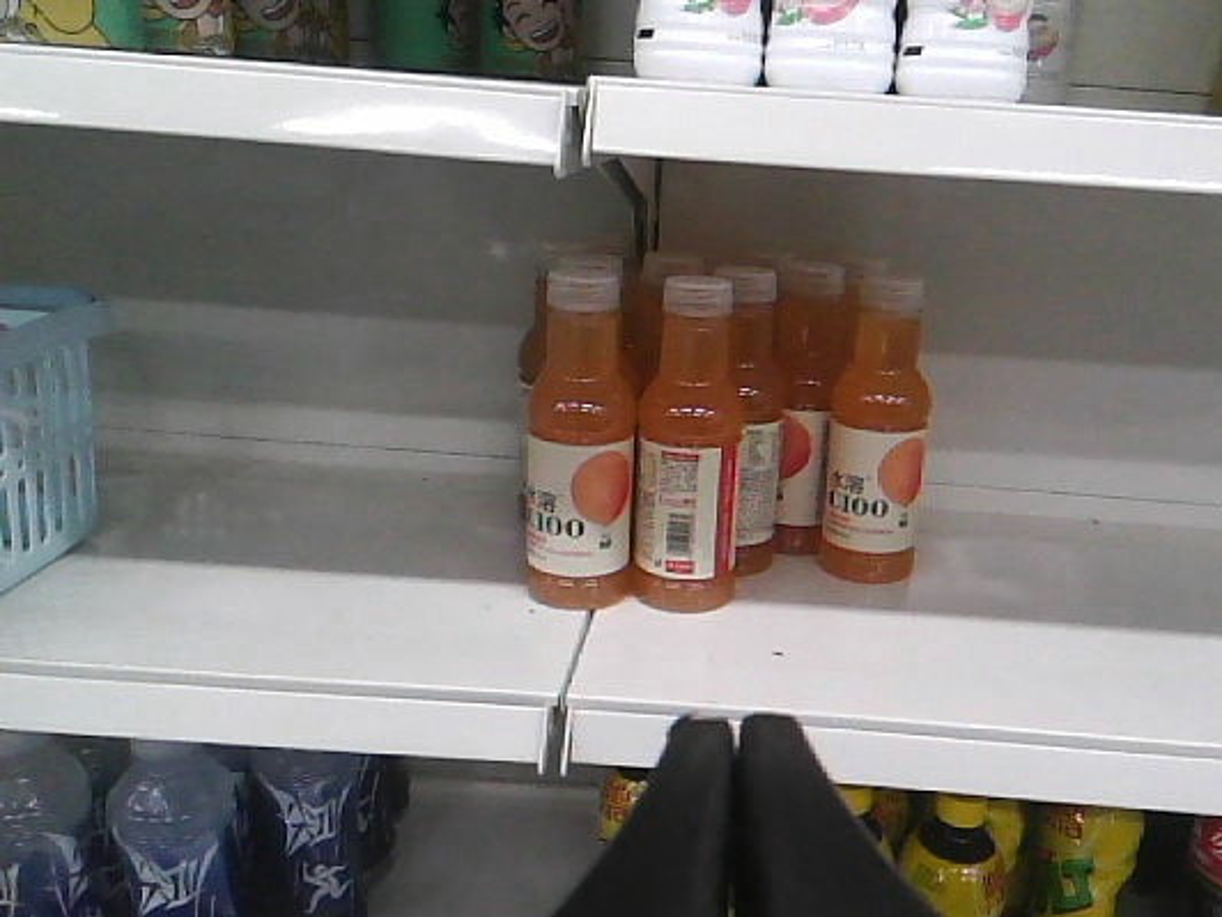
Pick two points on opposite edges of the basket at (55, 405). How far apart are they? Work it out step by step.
True size ≈ 16.5 cm
Edge pixels: (55, 288), (55, 559)
Apparent size = 559 - 288 = 271 px
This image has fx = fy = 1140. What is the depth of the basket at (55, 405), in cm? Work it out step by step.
Depth = focal length × true size / apparent size = 1140 × 16.5 / 271 = 69.4 cm
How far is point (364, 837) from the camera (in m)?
0.834
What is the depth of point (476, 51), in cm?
73.3
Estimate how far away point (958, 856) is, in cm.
68.2
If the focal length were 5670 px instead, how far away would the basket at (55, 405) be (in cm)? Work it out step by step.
Depth = focal length × true size / apparent size = 5670 × 16.5 / 271 = 345.2 cm
